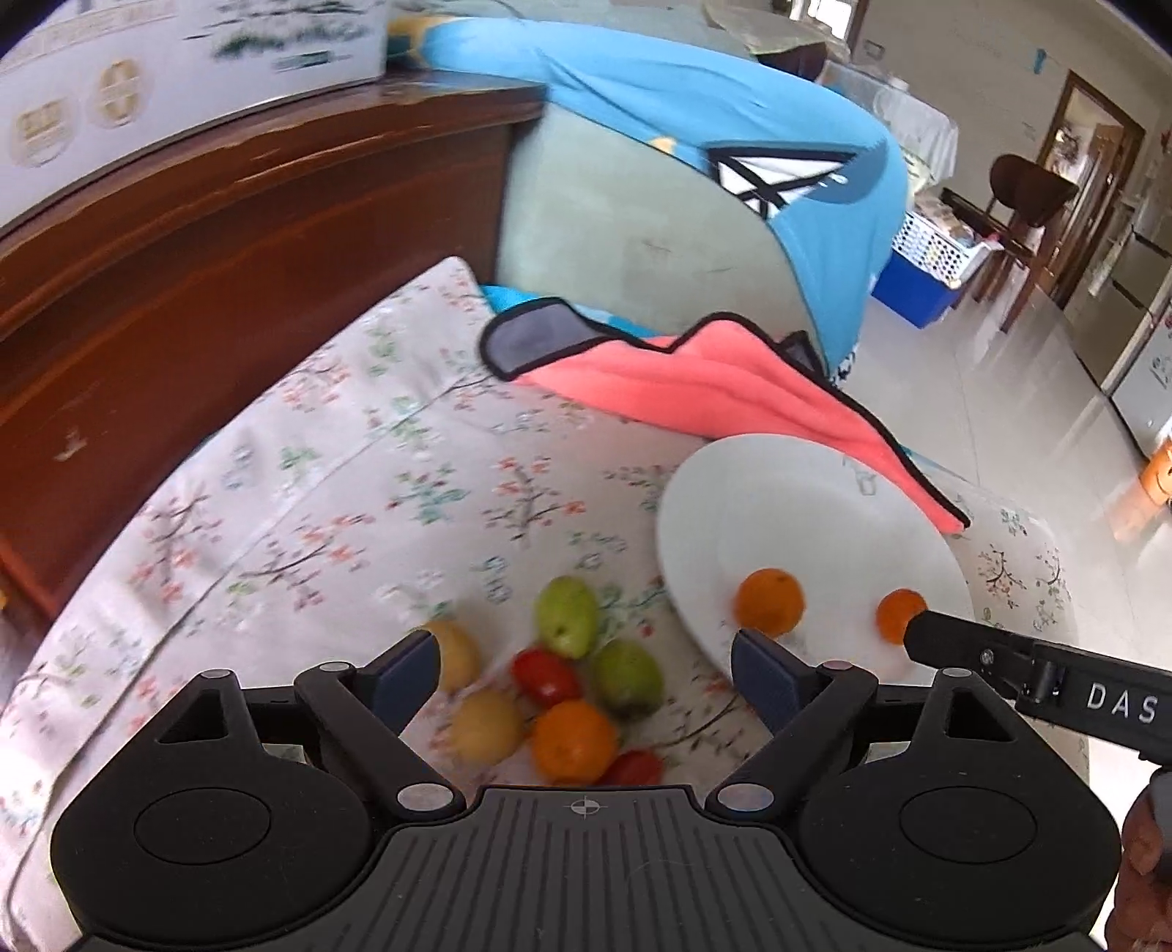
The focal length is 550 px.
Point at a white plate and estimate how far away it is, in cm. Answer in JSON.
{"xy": [746, 504], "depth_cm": 31.2}
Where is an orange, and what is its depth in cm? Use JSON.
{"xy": [571, 742], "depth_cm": 18.4}
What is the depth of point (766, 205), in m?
0.343
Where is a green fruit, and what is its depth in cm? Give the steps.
Position in the image: (568, 606)
Edge pixels: (566, 576), (566, 657)
Apparent size = 657 - 576 = 81 px
True size ≈ 3.5 cm
Depth = focal length * true size / apparent size = 550 * 3.5 / 81 = 23.8 cm
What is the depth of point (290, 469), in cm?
26.6
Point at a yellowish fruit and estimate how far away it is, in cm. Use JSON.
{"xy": [486, 725], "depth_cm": 18.8}
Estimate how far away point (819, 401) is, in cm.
35.7
